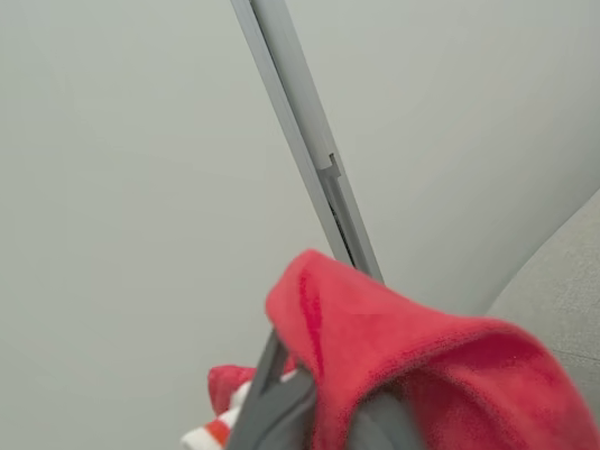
Between pixel (14, 89) and pixel (563, 112), the one lying at greater depth is pixel (563, 112).
In this image, the depth of pixel (382, 176) is roughly 82 cm.
Judging by eye, pixel (98, 8) is 58 cm from the camera.
From where the picture was taken, pixel (588, 170) is about 121 cm away.
From where the picture was taken, pixel (564, 51) is about 112 cm away.
